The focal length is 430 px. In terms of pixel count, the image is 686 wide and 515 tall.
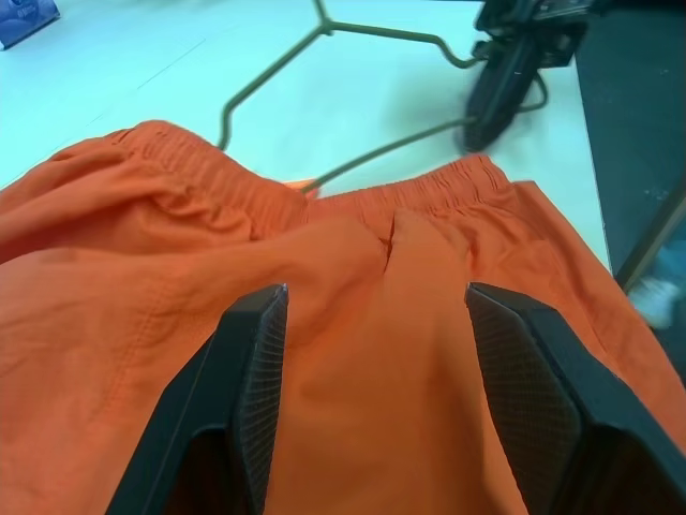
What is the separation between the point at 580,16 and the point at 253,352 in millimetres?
253

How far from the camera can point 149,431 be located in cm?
6.2

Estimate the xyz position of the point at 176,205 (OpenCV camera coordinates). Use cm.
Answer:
(-6.7, -2.2, 17.0)

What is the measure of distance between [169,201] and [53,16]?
53.7 cm

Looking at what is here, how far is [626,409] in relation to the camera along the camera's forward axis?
6.1 centimetres

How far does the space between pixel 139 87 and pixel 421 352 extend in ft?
1.25

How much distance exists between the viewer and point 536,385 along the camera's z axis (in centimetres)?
7.0

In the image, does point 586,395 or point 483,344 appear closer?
point 586,395

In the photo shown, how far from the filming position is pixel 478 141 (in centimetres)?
25.6

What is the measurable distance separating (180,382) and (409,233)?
0.12 m

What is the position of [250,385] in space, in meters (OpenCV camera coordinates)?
(-0.015, 0.020, 0.068)

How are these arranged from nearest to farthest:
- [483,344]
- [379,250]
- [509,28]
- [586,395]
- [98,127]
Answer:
[586,395]
[483,344]
[379,250]
[509,28]
[98,127]

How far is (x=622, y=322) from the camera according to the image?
5.84 inches

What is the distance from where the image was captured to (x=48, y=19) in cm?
51.2

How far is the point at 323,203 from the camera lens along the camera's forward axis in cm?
20.7

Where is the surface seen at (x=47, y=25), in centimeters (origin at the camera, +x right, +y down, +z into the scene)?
(-36.2, -28.9, 50.9)

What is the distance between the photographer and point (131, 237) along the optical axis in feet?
0.52

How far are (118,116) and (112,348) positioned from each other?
0.29 meters

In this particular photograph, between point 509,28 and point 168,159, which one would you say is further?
point 509,28

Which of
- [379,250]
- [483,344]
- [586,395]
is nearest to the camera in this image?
[586,395]

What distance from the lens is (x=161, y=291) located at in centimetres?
12.5

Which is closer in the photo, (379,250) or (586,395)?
(586,395)

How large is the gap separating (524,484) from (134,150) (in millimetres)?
178
